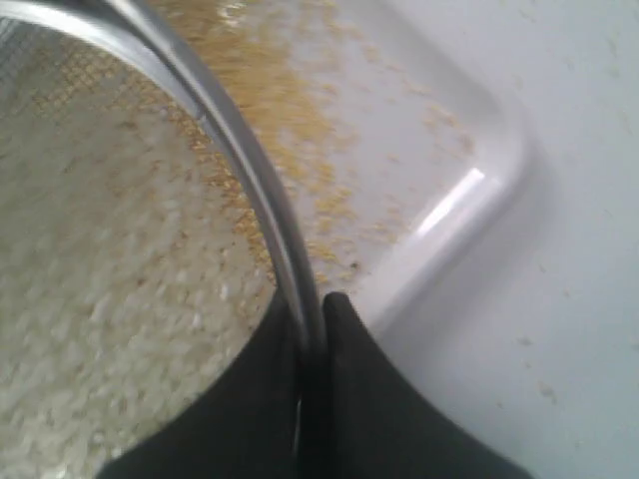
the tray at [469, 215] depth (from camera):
0.19 m
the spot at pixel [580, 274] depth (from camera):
0.19 m
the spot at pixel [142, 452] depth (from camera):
0.06 m
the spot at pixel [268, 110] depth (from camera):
0.20 m
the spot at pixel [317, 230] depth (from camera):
0.20 m
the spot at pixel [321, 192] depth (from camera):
0.20 m
